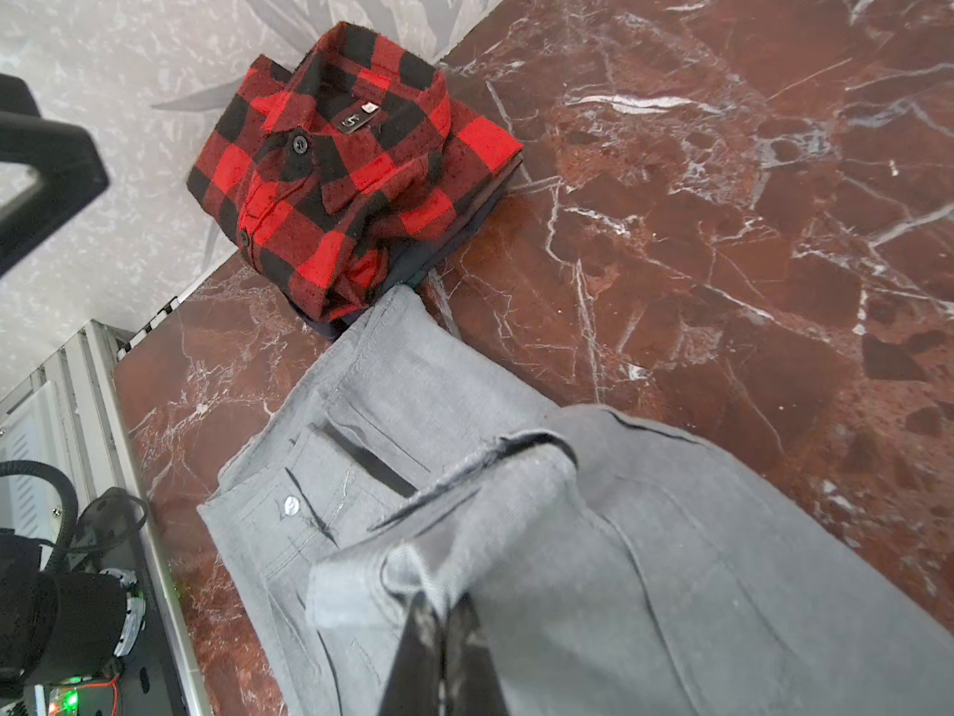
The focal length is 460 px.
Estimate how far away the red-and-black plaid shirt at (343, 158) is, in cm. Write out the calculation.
Actual span ≈ 19.6 cm
Edge pixels: (250, 263), (428, 64)
Span in the image = √((428 - 250)² + (263 - 64)²) = 267 px
Depth = focal length · actual span / span in the image = 460 · 19.6 / 267 = 33.8 cm
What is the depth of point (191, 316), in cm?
46.9
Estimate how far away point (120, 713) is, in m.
0.31
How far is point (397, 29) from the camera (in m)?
0.54
